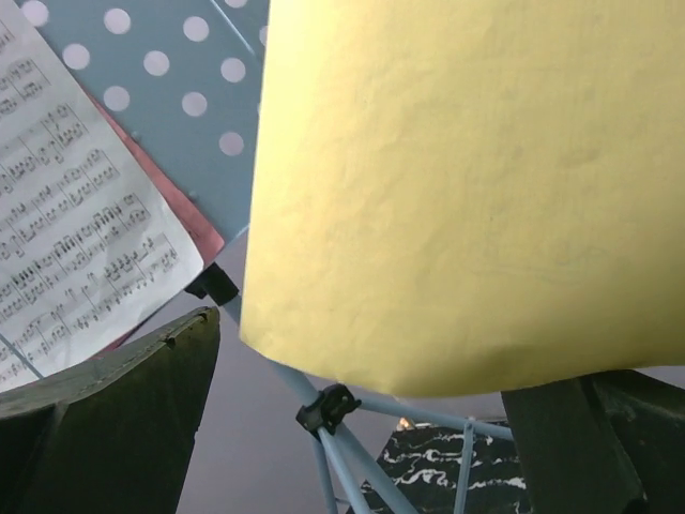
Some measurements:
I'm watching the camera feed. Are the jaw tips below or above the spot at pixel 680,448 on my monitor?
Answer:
Above.
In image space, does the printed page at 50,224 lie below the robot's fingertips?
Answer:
No.
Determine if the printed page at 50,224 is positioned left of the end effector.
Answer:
Yes.
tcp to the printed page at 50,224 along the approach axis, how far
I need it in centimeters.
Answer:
17.4 centimeters.
